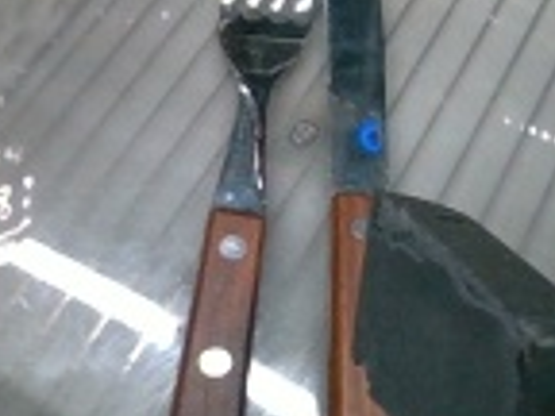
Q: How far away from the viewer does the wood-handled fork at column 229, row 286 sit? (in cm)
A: about 19 cm
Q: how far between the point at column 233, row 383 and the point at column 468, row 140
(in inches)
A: about 3 in
